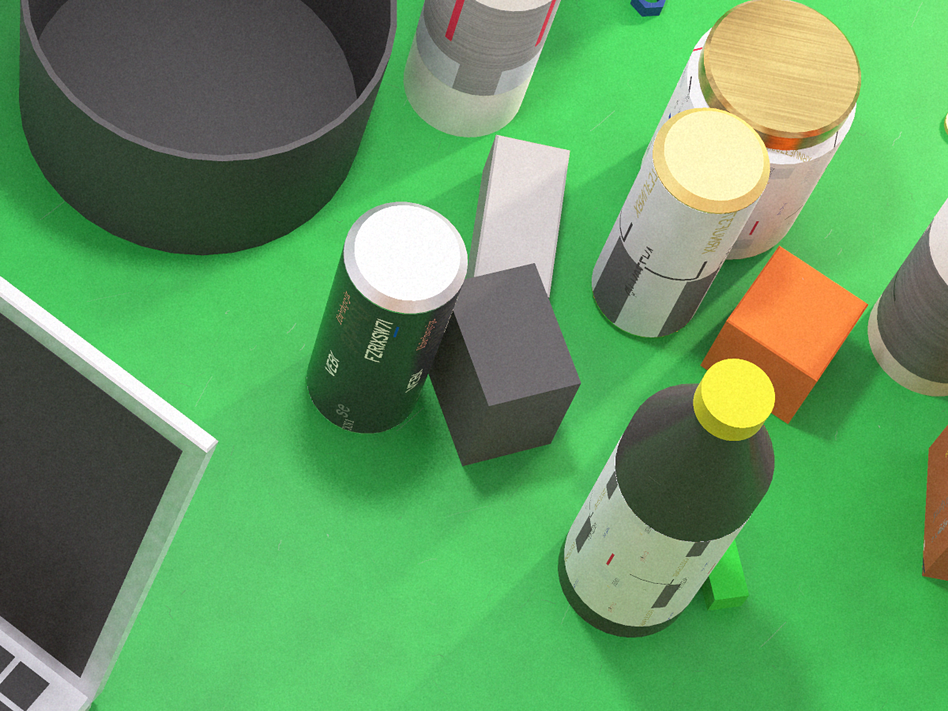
> depth from camera for the block near (518,208)
(Unit: meters)
1.31 m
> Camera-to-can near (385,316) range, in meters?
1.18 m
> How long would a straight line from the spot at pixel (204,479) to the block near (518,208) be, in meters?
0.20 m
> Camera-wise, the bottle near (670,501) or the spot at pixel (916,39), which is closer?
the bottle near (670,501)
> How far apart are the can near (385,316) and the bottle near (670,501) in real space, point to point, in meters?
0.14 m
> Does the spot at pixel (204,479) sit beyond the 2 m mark from the camera? (yes/no)
no
> What's the distance to the spot at pixel (454,197) from the camera position, in meters?
1.35 m
